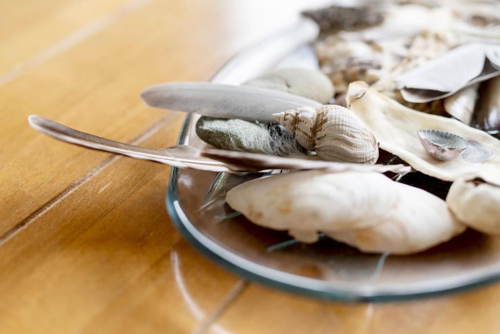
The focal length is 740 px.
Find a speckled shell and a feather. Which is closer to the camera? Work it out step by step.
Speckled shell: at (331, 133), depth ≈ 29.4 cm
Feather: at (223, 100), depth ≈ 32.8 cm
Depths: 29.4 < 32.8
Closer to the camera: speckled shell
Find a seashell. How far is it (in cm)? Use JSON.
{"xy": [348, 211], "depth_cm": 26.3}
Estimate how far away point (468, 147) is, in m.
0.31
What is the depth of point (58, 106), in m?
0.39
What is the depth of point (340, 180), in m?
0.27
